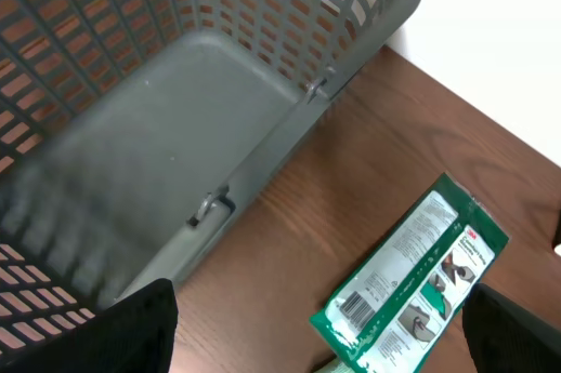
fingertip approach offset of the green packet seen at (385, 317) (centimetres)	24
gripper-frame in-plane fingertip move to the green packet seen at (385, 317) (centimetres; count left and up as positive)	(-7, -27)
